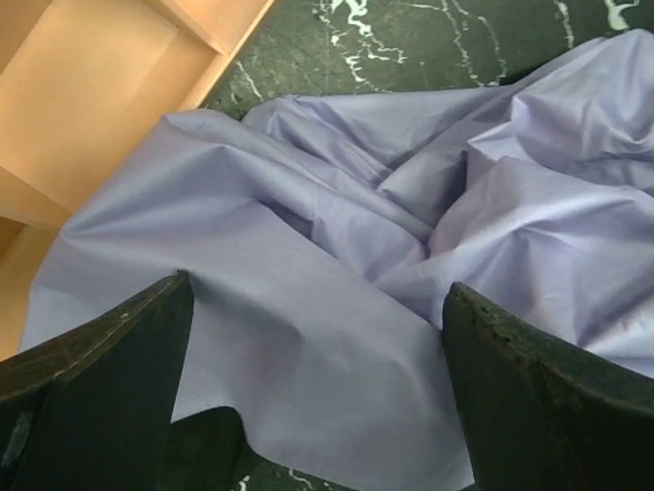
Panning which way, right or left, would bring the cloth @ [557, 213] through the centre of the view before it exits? right
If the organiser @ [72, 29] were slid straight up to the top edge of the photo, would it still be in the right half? no
